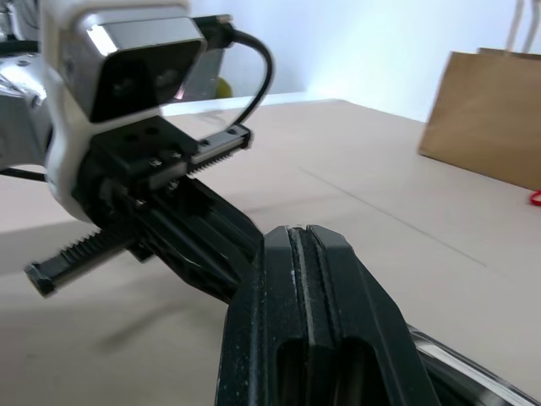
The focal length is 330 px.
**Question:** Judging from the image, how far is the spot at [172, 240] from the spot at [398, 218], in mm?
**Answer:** 266

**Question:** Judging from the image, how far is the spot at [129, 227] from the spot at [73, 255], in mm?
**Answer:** 24

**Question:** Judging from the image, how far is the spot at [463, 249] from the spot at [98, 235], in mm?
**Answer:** 288

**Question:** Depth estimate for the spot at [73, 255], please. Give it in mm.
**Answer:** 130

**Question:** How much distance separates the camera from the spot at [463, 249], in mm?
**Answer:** 291

